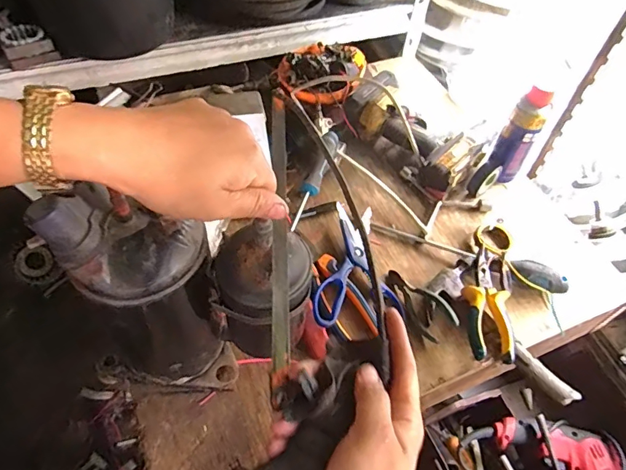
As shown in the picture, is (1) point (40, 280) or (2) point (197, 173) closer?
(2) point (197, 173)

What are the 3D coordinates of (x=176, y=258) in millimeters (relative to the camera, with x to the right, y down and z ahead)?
(-107, 18, 360)

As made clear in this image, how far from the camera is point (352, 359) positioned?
0.32m

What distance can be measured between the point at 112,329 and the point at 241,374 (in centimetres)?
45.8

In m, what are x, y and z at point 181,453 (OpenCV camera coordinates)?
(-0.138, 0.230, 0.484)

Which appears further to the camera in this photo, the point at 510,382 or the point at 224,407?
the point at 510,382

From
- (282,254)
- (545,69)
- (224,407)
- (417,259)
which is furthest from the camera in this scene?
(545,69)

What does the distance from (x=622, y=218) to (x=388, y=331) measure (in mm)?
656

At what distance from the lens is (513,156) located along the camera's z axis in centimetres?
69.2

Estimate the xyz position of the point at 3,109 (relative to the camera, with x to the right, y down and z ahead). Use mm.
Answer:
(-160, -65, 238)

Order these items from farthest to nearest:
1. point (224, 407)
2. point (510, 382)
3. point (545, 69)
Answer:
point (545, 69) > point (510, 382) > point (224, 407)

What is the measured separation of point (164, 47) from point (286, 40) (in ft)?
0.70

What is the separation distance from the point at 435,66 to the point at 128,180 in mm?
919

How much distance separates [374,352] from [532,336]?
0.35m

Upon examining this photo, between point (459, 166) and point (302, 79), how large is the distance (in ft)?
0.99

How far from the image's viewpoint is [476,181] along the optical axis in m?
0.71

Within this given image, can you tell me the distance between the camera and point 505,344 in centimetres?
53.9

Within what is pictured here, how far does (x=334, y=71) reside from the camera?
770 millimetres

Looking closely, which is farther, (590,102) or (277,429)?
(590,102)

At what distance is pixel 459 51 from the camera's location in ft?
3.21

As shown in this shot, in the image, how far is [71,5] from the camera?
66.6 cm

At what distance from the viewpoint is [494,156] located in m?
0.71

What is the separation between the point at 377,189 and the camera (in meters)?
0.71
